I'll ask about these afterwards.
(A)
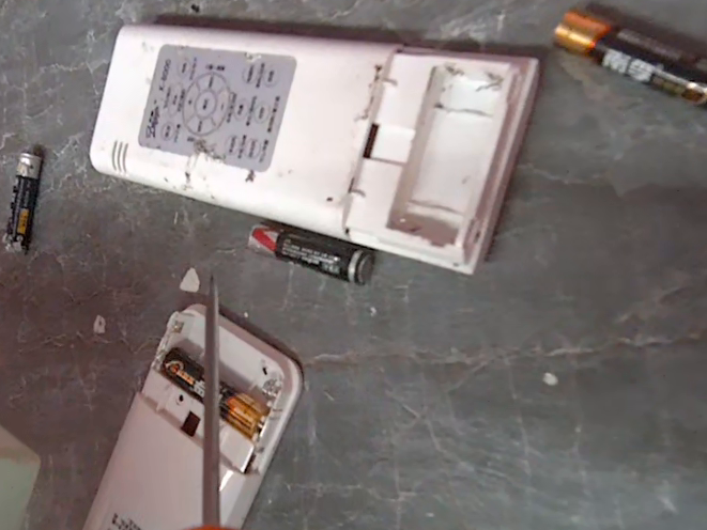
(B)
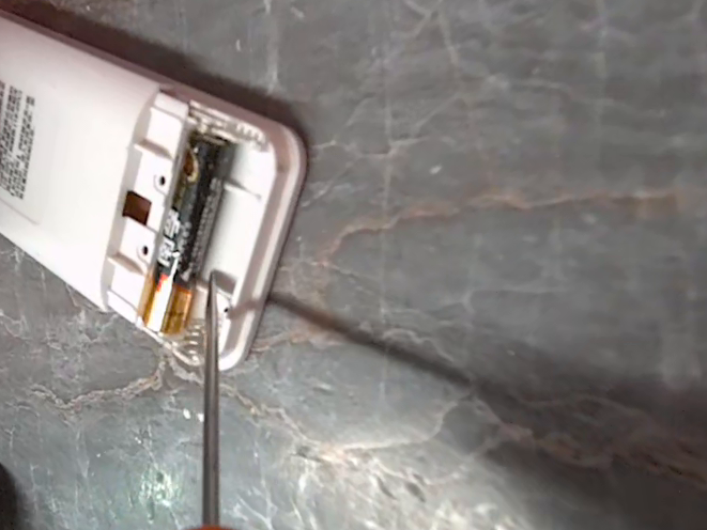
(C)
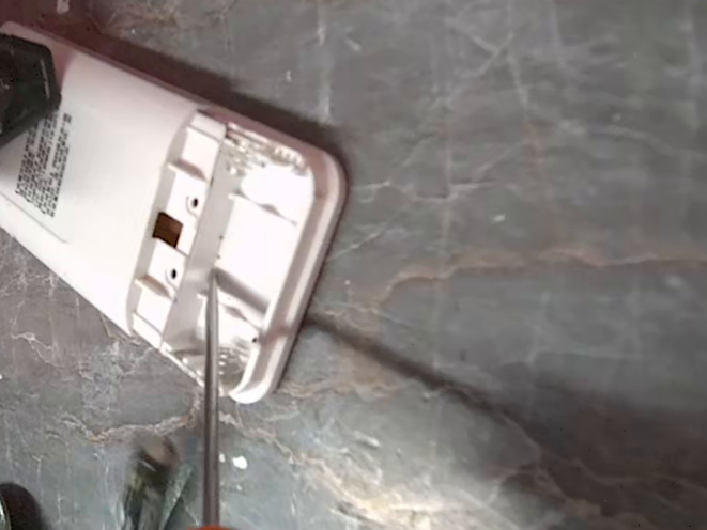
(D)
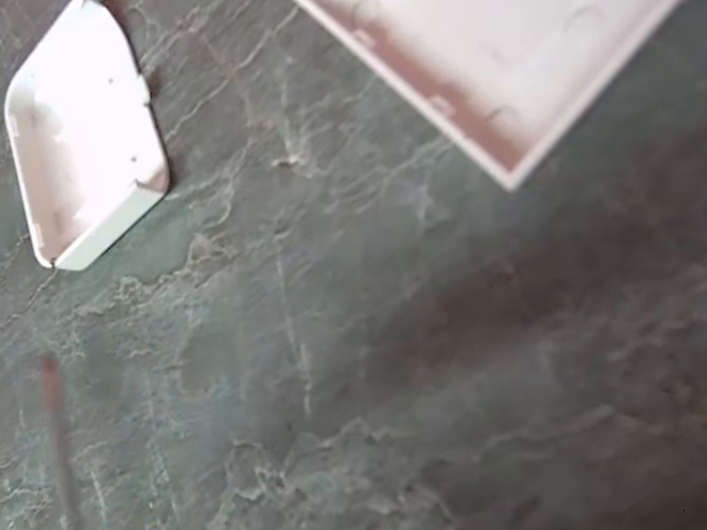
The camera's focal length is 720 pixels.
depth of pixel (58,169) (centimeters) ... 16.7
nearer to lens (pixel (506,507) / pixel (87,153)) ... pixel (506,507)
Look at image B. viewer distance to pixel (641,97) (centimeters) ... 12.4
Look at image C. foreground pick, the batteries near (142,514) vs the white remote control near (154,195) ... white remote control
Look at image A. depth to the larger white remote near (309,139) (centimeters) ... 22.7
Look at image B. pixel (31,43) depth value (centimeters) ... 17.9
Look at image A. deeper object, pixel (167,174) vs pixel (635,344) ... pixel (167,174)
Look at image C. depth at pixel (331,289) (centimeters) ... 15.1
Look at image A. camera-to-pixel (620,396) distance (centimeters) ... 20.0
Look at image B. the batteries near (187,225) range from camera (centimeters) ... 15.5
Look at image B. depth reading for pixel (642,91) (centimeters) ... 12.4
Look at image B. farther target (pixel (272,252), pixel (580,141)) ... pixel (272,252)
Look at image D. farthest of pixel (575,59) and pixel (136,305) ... pixel (136,305)
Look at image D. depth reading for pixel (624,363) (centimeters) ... 10.7
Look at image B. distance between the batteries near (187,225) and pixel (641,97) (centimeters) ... 8.6
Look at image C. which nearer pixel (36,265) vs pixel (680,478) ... pixel (680,478)
